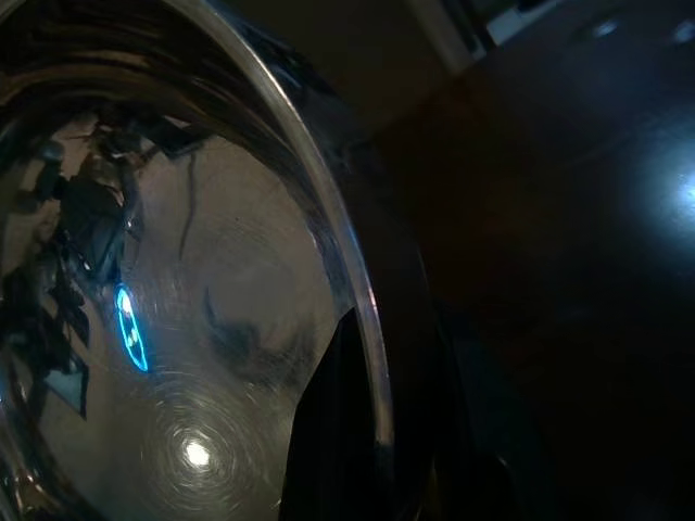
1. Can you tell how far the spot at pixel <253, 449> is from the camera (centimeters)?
13.1 centimeters
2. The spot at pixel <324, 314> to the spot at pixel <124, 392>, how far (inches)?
3.4 inches
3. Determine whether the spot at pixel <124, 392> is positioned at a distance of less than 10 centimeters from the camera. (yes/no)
no
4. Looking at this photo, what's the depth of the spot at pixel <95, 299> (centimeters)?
15.2 centimeters
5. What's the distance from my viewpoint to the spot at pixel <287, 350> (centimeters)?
12.1 centimeters
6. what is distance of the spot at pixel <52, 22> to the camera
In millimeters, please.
106 millimeters
